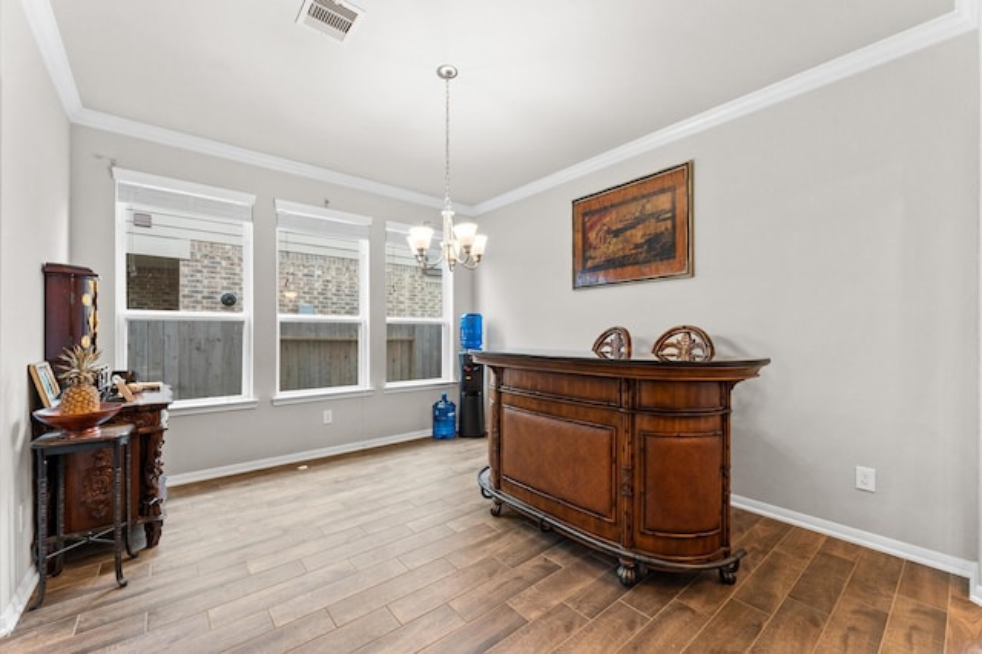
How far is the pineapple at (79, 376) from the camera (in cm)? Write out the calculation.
Edges: (76, 344), (80, 414)
Actual size ≈ 34.3 cm
Size in the image = √((80 - 76)² + (414 - 344)²) = 70 px
Focal length ≈ 420 px
Depth = focal length · actual size / size in the image = 420 · 34.3 / 70 = 205.8 cm
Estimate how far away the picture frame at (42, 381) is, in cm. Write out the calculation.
Edges: (37, 362), (55, 406)
Actual size ≈ 24.9 cm
Size in the image = √((55 - 37)² + (406 - 362)²) = 48 px
Depth = focal length · actual size / size in the image = 420 · 24.9 / 48 = 217.9 cm
